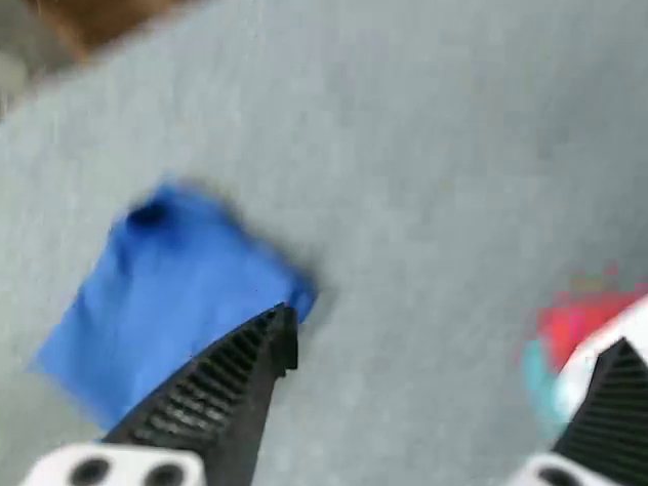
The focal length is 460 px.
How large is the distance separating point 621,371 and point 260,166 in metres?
0.274

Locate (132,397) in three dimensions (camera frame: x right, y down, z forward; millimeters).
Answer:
(-143, 115, 350)

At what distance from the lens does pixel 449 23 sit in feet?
0.986

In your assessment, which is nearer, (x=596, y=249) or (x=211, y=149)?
(x=596, y=249)

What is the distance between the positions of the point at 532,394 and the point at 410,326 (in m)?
0.079

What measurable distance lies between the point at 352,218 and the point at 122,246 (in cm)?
17.5

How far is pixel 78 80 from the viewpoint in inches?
15.38

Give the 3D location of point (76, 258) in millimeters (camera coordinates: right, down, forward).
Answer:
(-203, 13, 382)

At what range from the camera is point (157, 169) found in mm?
362

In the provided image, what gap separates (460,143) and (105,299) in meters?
0.282

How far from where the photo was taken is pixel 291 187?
0.328 meters

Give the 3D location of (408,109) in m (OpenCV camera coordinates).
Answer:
(0.056, -0.088, 0.306)

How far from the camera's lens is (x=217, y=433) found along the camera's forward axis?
3.29 inches

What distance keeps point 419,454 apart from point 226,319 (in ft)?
0.514

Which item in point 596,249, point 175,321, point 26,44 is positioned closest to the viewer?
point 596,249

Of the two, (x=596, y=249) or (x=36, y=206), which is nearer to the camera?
(x=596, y=249)

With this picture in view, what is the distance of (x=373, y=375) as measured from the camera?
1.006ft

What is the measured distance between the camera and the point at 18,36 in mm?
991

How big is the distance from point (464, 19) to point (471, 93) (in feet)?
0.159

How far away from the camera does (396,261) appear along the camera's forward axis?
0.998 ft

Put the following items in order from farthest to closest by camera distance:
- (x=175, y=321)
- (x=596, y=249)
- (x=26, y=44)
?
(x=26, y=44) → (x=175, y=321) → (x=596, y=249)

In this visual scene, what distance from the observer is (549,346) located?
276 mm
